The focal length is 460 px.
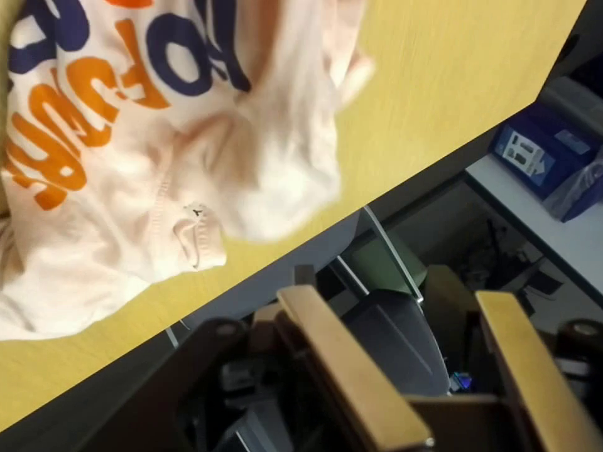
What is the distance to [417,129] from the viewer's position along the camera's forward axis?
44.2 centimetres

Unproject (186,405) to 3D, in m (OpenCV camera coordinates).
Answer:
(-0.022, 0.034, 0.086)

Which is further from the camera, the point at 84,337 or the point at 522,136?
the point at 522,136

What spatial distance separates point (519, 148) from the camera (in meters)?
3.132

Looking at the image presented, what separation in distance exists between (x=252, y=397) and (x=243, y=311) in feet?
3.270

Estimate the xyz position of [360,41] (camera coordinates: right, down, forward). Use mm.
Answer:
(38, -120, 301)

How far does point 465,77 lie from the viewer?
422 mm

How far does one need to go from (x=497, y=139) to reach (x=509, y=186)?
1.163 feet

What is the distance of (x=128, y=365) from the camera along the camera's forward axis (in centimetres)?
264.1

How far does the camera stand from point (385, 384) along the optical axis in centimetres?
8.9

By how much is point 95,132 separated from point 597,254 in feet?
11.357

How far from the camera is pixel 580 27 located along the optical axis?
8.836 feet

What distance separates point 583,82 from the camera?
3122 millimetres

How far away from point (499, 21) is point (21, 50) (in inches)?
14.03

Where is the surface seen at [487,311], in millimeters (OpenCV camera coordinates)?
(49, 23, 123)

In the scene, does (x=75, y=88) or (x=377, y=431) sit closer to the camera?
(x=377, y=431)

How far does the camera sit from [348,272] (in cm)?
317.4

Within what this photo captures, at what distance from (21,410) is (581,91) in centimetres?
350.1

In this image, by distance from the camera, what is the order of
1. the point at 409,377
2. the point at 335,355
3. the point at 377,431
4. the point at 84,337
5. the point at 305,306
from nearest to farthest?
1. the point at 377,431
2. the point at 335,355
3. the point at 305,306
4. the point at 84,337
5. the point at 409,377

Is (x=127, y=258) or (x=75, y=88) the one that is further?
(x=127, y=258)

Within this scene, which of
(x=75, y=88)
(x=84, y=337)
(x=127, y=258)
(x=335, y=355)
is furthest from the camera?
(x=84, y=337)

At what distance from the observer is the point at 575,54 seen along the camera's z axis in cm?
296.9

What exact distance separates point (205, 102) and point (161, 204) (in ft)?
0.218
